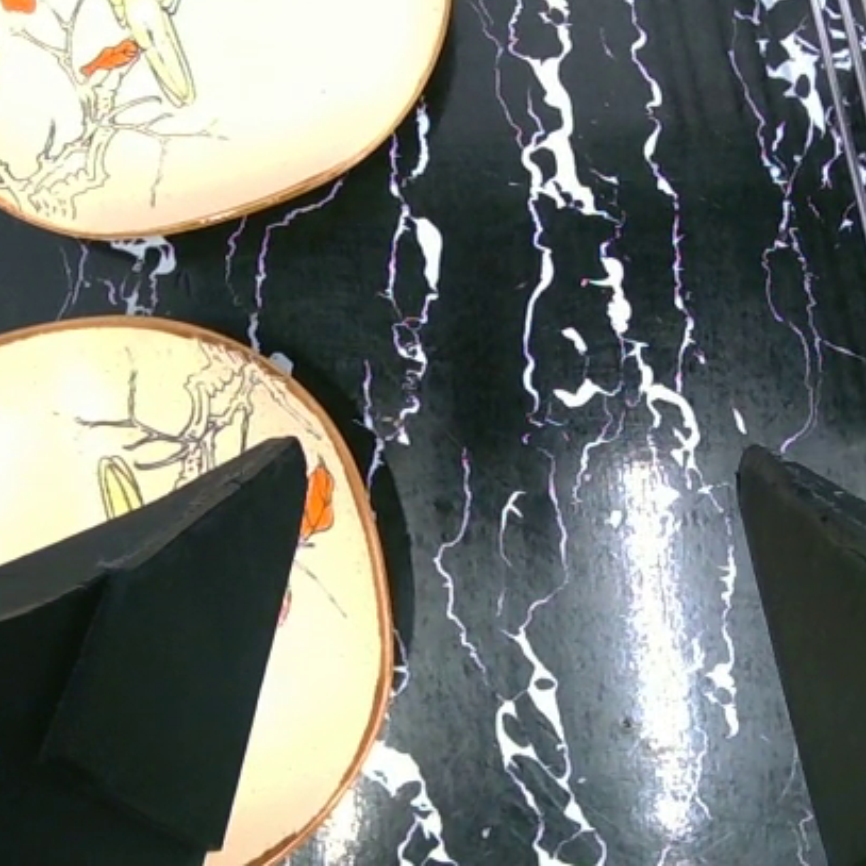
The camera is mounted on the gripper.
The tan plate near x=30, y=428, relative to the gripper: left side or right side? Use a full sentence.
For alignment with the tan plate near x=30, y=428, the direction of travel is left.
Give the along-axis distance from the fingertip plane to the tan plate near x=30, y=428. Measure in m. Use a full sentence.
To be level with the tan plate near x=30, y=428, the gripper must still advance 0.084 m.
